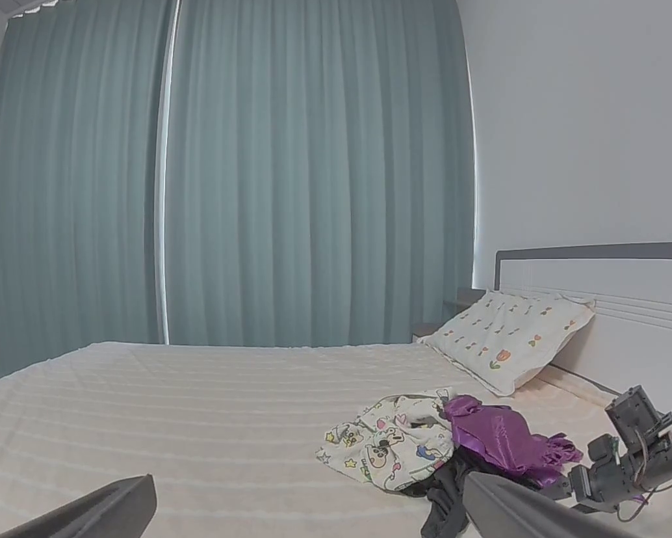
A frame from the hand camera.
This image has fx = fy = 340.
Query: Please report the distance between the lens and the surface at (111, 107).
Result: 1.76 m
Query: The surface at (280, 111) — depth?
Result: 1.84 m
Query: What is the direct line distance between the surface at (401, 509) and the surface at (95, 181)?
Result: 2.25 m
Query: Camera-to-surface at (257, 77) range?
Result: 1.83 m
